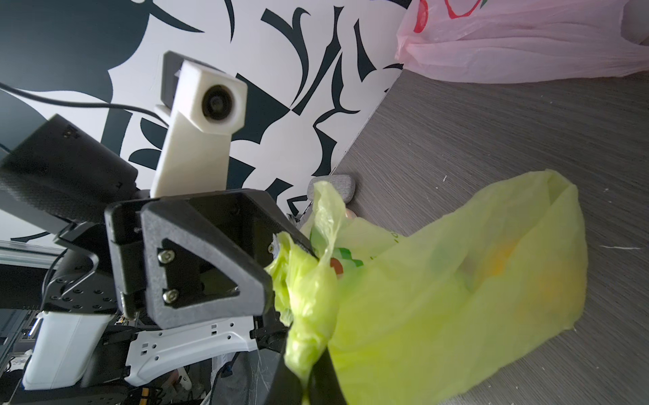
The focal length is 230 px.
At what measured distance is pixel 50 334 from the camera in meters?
0.228

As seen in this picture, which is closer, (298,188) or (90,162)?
(90,162)

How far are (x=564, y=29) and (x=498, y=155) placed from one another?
5.92 inches

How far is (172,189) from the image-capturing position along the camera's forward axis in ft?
0.479

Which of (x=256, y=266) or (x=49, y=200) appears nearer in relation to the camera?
(x=256, y=266)

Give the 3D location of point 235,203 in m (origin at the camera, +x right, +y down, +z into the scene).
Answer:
(-0.054, 0.000, 0.157)

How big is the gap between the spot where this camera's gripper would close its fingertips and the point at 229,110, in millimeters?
124

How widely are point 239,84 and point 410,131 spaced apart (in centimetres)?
39.3

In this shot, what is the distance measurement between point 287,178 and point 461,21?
0.464m

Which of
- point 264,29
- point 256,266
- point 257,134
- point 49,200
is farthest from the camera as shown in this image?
point 257,134

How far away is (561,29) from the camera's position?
11.08 inches

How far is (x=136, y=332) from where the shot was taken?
1.112 ft

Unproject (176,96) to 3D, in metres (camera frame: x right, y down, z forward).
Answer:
(-0.077, -0.058, 0.130)

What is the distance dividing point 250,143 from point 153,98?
198 mm

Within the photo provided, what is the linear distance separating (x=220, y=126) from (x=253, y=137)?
0.424 m

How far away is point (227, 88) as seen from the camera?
131 millimetres

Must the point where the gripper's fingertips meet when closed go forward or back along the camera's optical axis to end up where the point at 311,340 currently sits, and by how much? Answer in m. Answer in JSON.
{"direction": "back", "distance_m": 0.021}

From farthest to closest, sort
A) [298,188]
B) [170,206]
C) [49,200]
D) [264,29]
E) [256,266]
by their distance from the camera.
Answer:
[298,188], [264,29], [49,200], [170,206], [256,266]

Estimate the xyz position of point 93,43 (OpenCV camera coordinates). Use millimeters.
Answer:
(-348, -240, 360)

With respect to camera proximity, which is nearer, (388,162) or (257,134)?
(388,162)

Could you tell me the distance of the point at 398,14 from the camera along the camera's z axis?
0.496 meters

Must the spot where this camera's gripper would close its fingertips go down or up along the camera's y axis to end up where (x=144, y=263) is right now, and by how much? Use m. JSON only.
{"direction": "up", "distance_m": 0.020}

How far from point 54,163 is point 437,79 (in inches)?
20.60

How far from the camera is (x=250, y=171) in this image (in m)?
0.585

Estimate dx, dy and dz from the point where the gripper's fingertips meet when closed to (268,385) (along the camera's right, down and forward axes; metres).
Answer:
(-0.107, 0.363, 0.458)

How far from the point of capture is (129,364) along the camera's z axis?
1.045 feet

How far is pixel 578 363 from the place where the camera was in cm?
22.0
